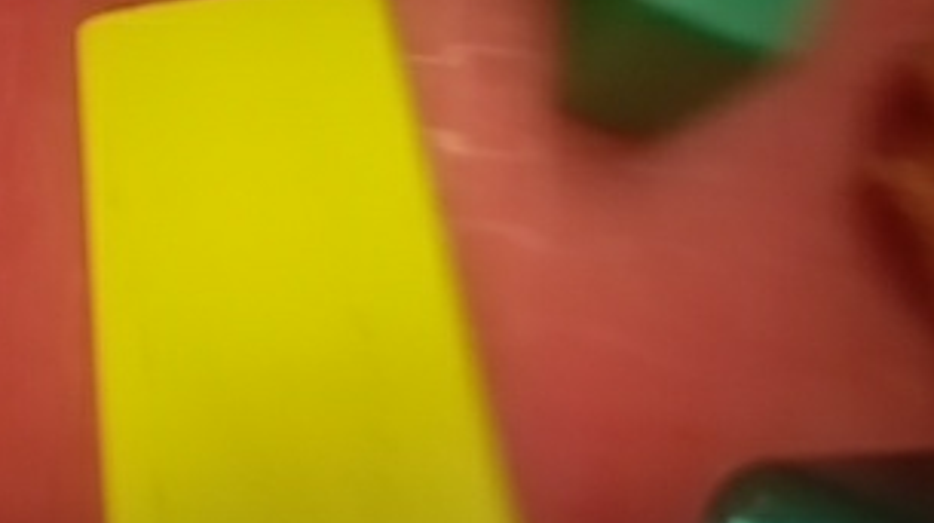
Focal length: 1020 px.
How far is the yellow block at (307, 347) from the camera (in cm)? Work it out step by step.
True span ≈ 2.8 cm
Edge pixels: (97, 383), (468, 321)
Span in pixels = sqrt((468 - 97)^2 + (383 - 321)^2) = 376 px
Distance from the camera = focal length * true span / span in pixels = 1020 * 2.8 / 376 = 7.6 cm
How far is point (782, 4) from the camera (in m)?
0.06
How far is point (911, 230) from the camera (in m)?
0.09
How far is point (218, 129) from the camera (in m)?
0.08
